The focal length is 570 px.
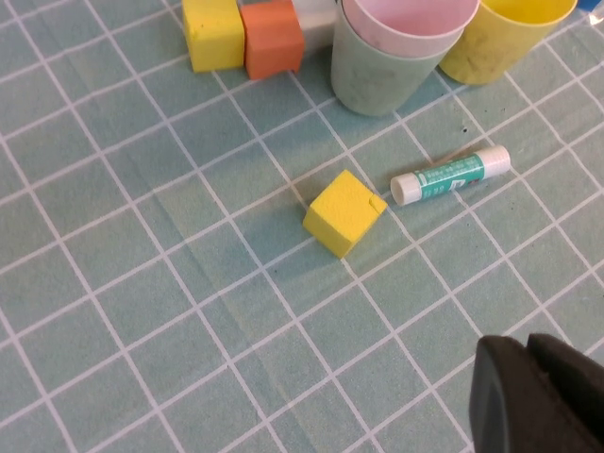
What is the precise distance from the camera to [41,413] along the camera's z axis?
322 millimetres

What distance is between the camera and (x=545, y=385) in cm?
9.2

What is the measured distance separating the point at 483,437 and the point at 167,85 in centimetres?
34.9

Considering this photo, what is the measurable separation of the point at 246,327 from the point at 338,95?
0.578 feet

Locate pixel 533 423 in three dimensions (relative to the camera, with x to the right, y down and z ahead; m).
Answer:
(0.032, 0.027, 0.081)

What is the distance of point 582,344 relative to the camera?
1.254 ft

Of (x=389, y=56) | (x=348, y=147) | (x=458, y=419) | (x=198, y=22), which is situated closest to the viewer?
(x=389, y=56)

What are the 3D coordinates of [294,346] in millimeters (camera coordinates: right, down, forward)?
(-6, 70, 354)

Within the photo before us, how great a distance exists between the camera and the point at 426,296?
14.83 inches

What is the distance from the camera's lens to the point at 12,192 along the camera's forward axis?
0.361 m

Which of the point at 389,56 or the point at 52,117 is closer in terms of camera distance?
the point at 389,56

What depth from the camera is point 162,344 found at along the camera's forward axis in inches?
13.52

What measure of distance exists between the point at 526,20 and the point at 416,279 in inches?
8.23

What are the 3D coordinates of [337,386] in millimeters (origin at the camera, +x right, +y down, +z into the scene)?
(20, 93, 350)

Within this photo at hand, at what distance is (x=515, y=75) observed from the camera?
447 millimetres

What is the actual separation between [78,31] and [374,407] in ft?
1.061

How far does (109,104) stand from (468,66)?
251mm

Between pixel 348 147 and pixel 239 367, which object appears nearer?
pixel 239 367

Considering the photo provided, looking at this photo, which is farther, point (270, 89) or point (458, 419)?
point (270, 89)

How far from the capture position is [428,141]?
416 millimetres

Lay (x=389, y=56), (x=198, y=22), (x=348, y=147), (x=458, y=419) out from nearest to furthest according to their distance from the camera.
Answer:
1. (x=389, y=56)
2. (x=458, y=419)
3. (x=198, y=22)
4. (x=348, y=147)

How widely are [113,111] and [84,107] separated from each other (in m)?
0.019

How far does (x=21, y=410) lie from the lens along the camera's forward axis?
1.055 feet
